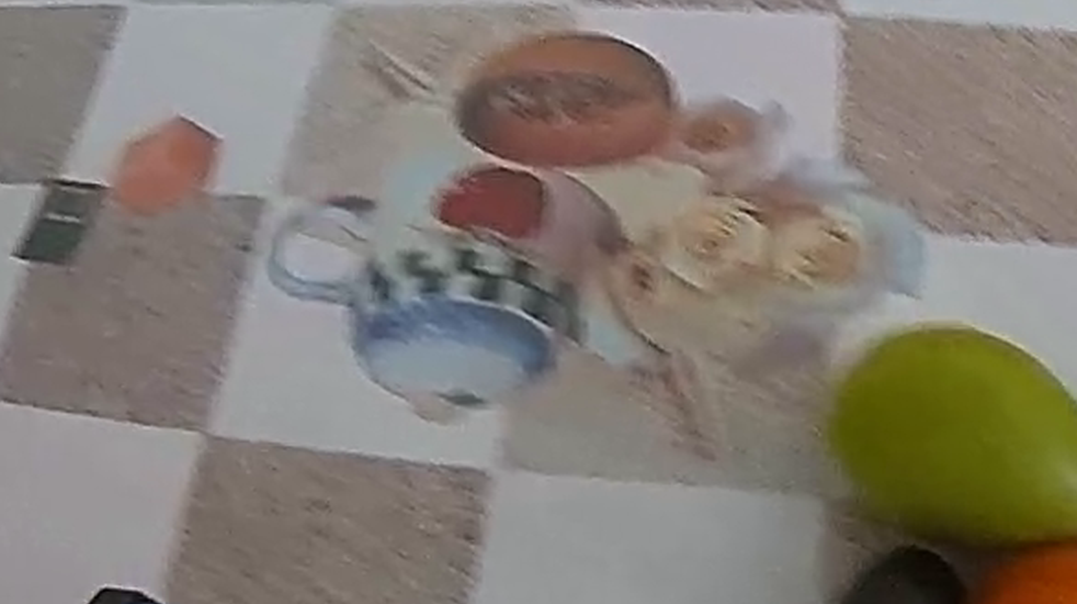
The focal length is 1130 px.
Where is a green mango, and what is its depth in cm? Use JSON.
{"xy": [963, 437], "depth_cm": 18.8}
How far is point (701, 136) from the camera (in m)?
0.26
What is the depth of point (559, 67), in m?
0.27
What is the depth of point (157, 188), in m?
0.27
